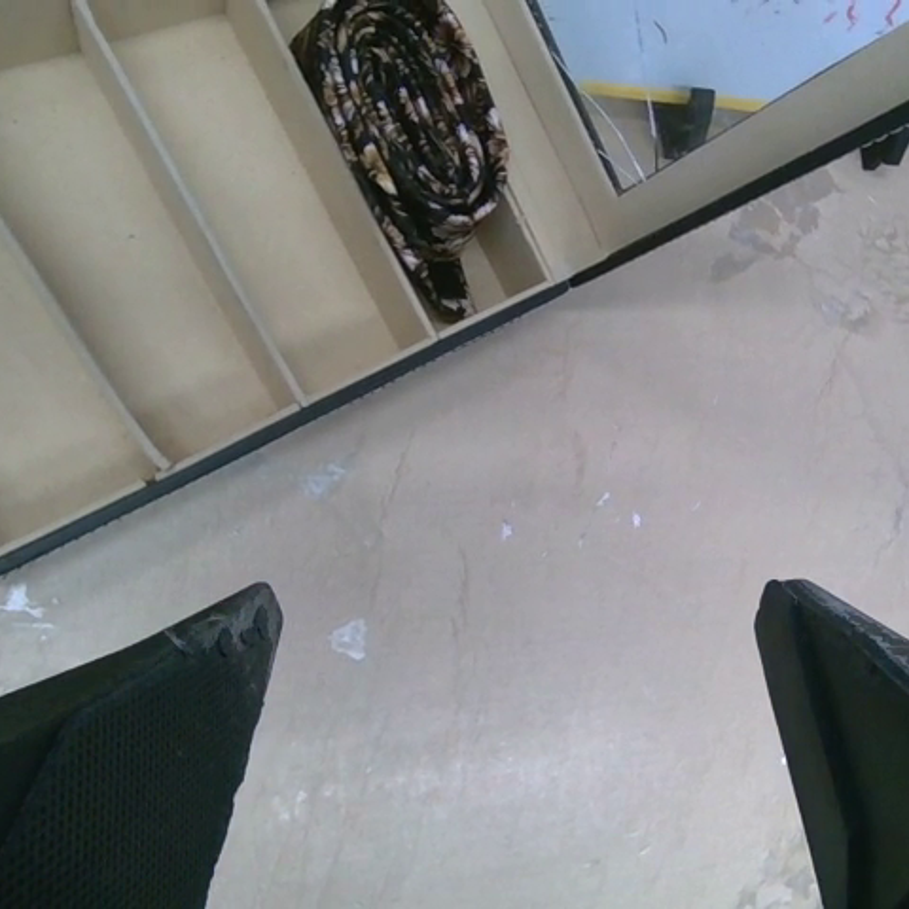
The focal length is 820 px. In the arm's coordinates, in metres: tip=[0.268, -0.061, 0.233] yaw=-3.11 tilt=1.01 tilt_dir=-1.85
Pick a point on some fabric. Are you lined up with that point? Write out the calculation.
Fabric: at (383, 52)
Where the gripper would land if it went straight down: (325, 571)
Gap right in the image ≈ 0.004 m
Gap up in the image ≈ 0.203 m
Image right, in the arm's axes = (cos(yaw), sin(yaw)) = (cos(-3.11), sin(-3.11)) = (-1.000, -0.032)
Image up, in the arm's axes = (-sin(yaw), cos(yaw)) = (0.032, -1.000)
Move = gap right * image right + gap up * image up = 0.004 * (-1.000, -0.032) + 0.203 * (0.032, -1.000) = (0.002, -0.203) m
Goal = tip + move = (0.268, -0.061) + (0.002, -0.203) = (0.270, -0.264) m
Length of the move = sqrt(0.002^2 + (-0.203)^2) = 0.203 m
Lined up (within 0.02 m)? 0.203 >= 0.02, so no
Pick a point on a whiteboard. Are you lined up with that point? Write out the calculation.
Whiteboard: at (644, 48)
Where the gripper would land if it went straight down: (325, 571)
Gap right in the image ≈ 0.130 m
Gap up in the image ≈ 0.246 m
Image right, in the arm's axes = (cos(yaw), sin(yaw)) = (cos(-3.11), sin(-3.11)) = (-1.000, -0.032)
Image up, in the arm's axes = (-sin(yaw), cos(yaw)) = (0.032, -1.000)
Move = gap right * image right + gap up * image up = 0.130 * (-1.000, -0.032) + 0.246 * (0.032, -1.000) = (-0.122, -0.250) m
Goal = tip + move = (0.268, -0.061) + (-0.122, -0.250) = (0.146, -0.311) m
Length of the move = sqrt((-0.122)^2 + (-0.250)^2) = 0.278 m
Lined up (within 0.02 m)? 0.278 >= 0.02, so no
